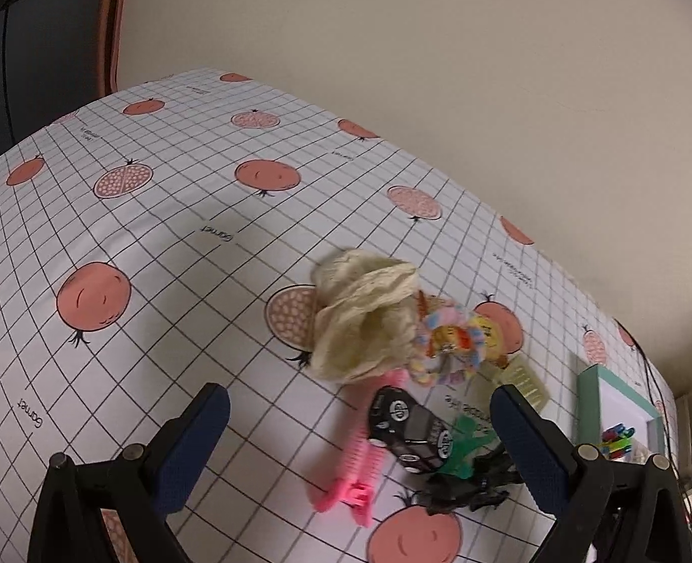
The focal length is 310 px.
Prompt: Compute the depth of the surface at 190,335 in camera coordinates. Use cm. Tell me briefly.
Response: The distance between the lens and the surface at 190,335 is 18.9 centimeters.

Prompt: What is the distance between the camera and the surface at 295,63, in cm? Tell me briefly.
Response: From where the picture was taken, the surface at 295,63 is about 48.5 centimeters away.

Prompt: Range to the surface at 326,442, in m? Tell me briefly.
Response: The surface at 326,442 is at a depth of 0.174 meters.

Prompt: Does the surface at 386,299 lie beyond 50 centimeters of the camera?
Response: Nope.

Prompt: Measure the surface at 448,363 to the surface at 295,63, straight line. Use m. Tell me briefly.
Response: The surface at 448,363 and the surface at 295,63 sit about 0.583 meters from each other.

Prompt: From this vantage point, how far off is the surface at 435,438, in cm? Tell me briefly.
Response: Measured from the camera, the surface at 435,438 is 15.4 centimeters away.

